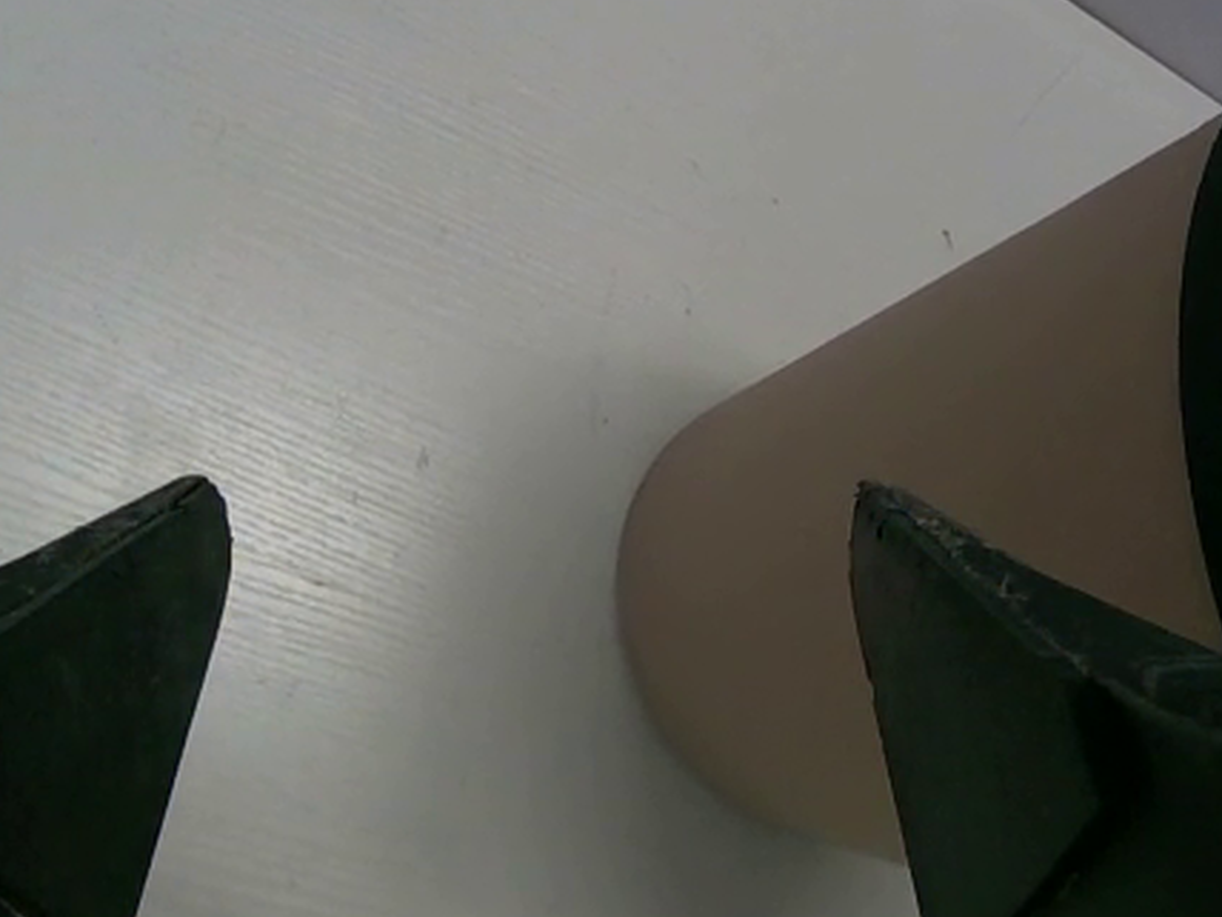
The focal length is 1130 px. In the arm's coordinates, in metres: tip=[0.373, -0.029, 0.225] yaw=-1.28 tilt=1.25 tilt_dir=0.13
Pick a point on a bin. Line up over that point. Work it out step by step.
Bin: pixel (940, 538)
Going straight down, the gripper lands at: (247, 639)
Offset right in the image ≈ 0.027 m
Offset up in the image ≈ -0.010 m (measured in the arm's xy plane; from this camera angle, the point appears above the landing spot)
Image right, in the arm's axes = (cos(yaw), sin(yaw)) = (cos(-1.28), sin(-1.28)) = (0.287, -0.958)
Image up, in the arm's axes = (-sin(yaw), cos(yaw)) = (0.958, 0.287)
Move = offset right × image right + offset up × image up = 0.027 × (0.287, -0.958) + (-0.010) × (0.958, 0.287) = (-0.002, -0.029) m
Target = tip + move = (0.373, -0.029) + (-0.002, -0.029) = (0.371, -0.058) m
Length of the move = √((-0.002)² + (-0.029)²) = 0.029 m
Lined up before the move (within 0.02 m)? 0.029 ≥ 0.02, so no
